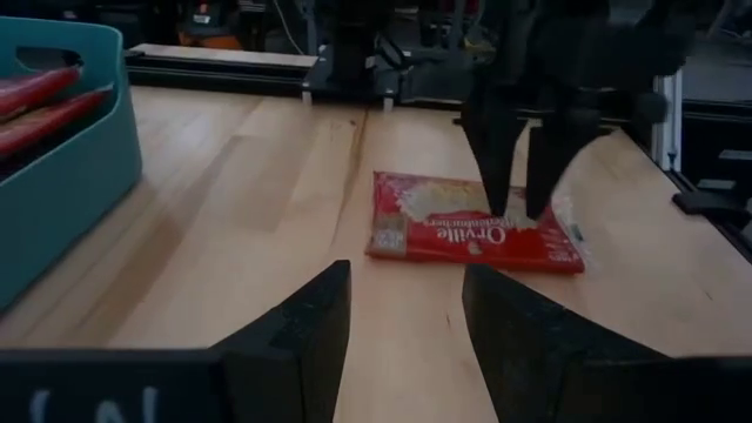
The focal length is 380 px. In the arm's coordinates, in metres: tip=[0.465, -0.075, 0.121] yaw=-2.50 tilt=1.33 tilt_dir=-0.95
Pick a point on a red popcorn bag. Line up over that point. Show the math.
Red popcorn bag: pixel (25, 89)
Spot straight below the gripper: below the picture
Error right in the picture ≈ -0.270 m
Error up in the picture ≈ 0.199 m
Picture right, in the arm's axes = (cos(yaw), sin(yaw)) = (cos(-2.50), sin(-2.50)) = (-0.801, -0.598)
Picture up, in the arm's axes = (-sin(yaw), cos(yaw)) = (0.598, -0.801)
Move = error right · picture right + error up · picture up = -0.270 · (-0.801, -0.598) + 0.199 · (0.598, -0.801) = (0.335, 0.002) m
New position = tip + move = (0.465, -0.075) + (0.335, 0.002) = (0.800, -0.073) m
Distance to move = √(0.335² + 0.002²) = 0.335 m
Already lined up (within 0.02 m)? 0.335 ≥ 0.02, so no
